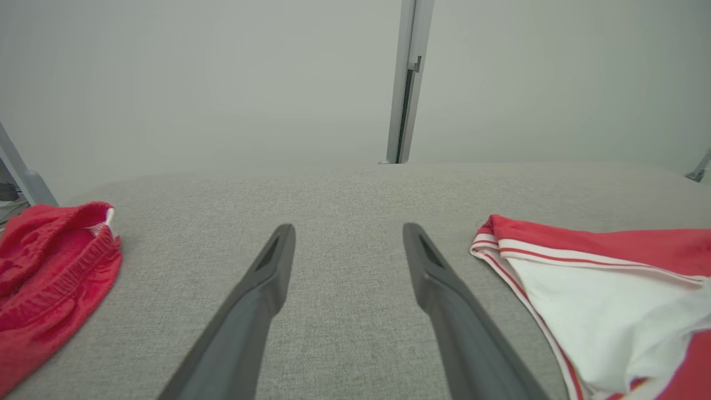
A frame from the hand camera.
How far back is the spot at (x=229, y=144) relative to the spot at (x=426, y=373), as seen by the camera?
A: 53.1 cm B: 23.4 cm C: 80.0 cm D: 35.2 cm
Answer: A
How far back is the spot at (x=431, y=190) relative to the spot at (x=77, y=215), as seen by the camera?
A: 3.5 cm B: 13.4 cm C: 6.9 cm D: 1.8 cm
Answer: B
How far back is the spot at (x=208, y=107) relative to the spot at (x=582, y=246), as seen by the camera?
A: 176.4 cm B: 109.0 cm C: 67.4 cm D: 41.7 cm
Answer: D
From this vantage point, how far off is the spot at (x=219, y=104)?
A: 64.0 cm B: 218.4 cm C: 118.2 cm
Answer: A
